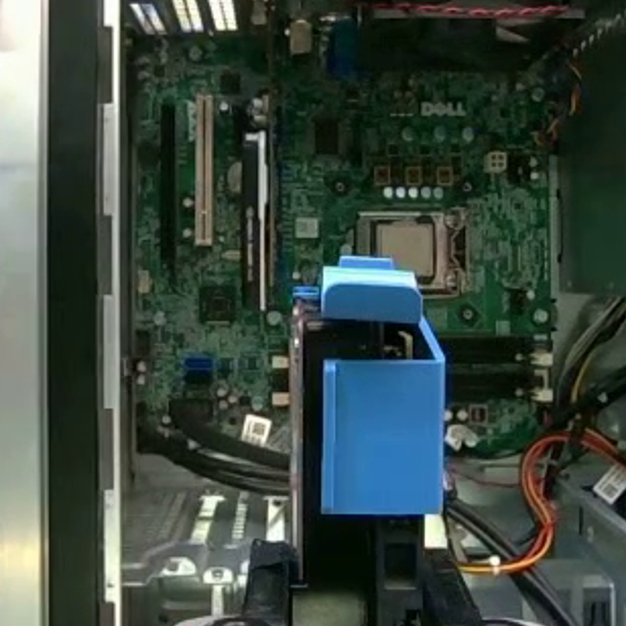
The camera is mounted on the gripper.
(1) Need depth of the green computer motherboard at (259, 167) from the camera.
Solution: The camera is 40.0 cm from the green computer motherboard at (259, 167).
